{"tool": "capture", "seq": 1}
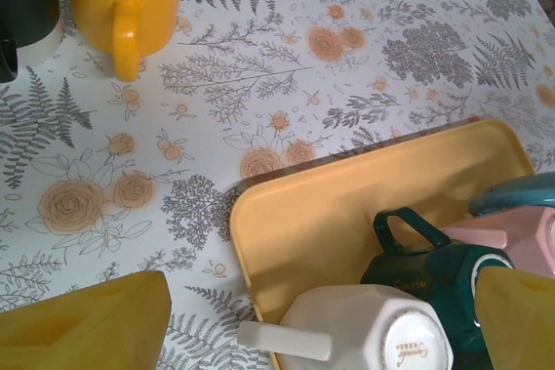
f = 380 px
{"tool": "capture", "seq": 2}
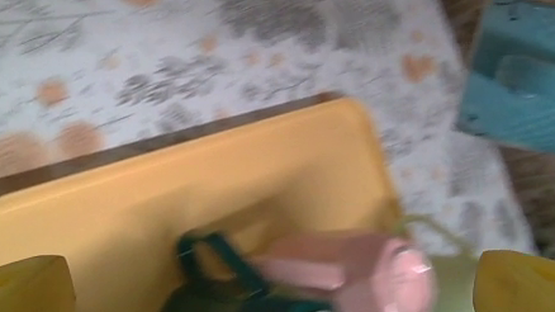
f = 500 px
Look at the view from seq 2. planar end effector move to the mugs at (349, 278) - 5 cm to the right / 17 cm down
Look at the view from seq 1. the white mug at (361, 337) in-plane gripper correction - 2 cm to the right / 11 cm down
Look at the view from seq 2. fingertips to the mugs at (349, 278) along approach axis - 16 cm
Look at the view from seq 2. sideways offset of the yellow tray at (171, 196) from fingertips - 7 cm to the left
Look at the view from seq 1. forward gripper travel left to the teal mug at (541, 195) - 23 cm
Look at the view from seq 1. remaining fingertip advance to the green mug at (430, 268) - 13 cm
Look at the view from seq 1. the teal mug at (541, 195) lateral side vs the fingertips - Right
